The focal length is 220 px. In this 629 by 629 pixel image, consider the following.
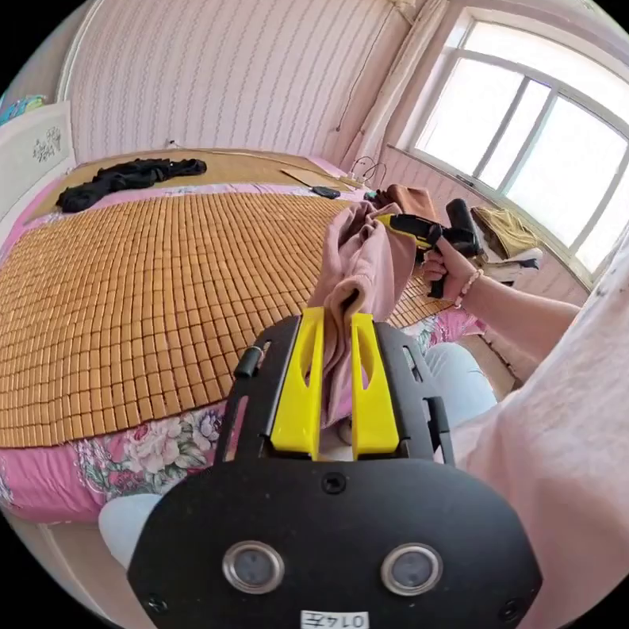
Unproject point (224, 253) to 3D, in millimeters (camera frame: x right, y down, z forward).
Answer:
(-256, -168, 589)

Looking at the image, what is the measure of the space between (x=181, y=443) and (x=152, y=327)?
0.229 meters

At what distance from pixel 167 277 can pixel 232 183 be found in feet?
2.362

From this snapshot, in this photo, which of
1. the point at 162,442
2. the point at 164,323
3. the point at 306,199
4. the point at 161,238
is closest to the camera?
the point at 162,442

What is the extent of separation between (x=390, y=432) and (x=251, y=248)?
0.649 metres

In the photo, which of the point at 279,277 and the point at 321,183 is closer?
the point at 279,277

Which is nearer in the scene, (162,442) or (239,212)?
(162,442)

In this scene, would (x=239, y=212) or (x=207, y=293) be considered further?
(x=239, y=212)

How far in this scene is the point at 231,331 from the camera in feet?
1.425

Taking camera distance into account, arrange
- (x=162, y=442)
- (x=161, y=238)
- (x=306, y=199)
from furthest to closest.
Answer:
(x=306, y=199)
(x=161, y=238)
(x=162, y=442)

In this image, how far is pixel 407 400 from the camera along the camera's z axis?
0.233 feet

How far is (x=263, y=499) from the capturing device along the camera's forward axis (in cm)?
4.4

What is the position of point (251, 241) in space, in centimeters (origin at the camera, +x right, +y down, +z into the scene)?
(-19.7, -22.2, 65.9)

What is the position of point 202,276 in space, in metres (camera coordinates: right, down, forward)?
(-0.276, -0.091, 0.511)

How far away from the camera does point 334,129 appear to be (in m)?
1.694

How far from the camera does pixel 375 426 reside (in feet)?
0.213

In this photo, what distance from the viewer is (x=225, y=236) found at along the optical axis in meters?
0.644

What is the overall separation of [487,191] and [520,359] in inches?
54.18

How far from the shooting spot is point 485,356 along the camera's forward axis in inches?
53.41

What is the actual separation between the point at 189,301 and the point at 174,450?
30.0 cm

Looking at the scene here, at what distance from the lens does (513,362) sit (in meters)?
1.291

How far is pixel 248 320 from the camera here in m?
0.465

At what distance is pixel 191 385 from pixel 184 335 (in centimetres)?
10.5
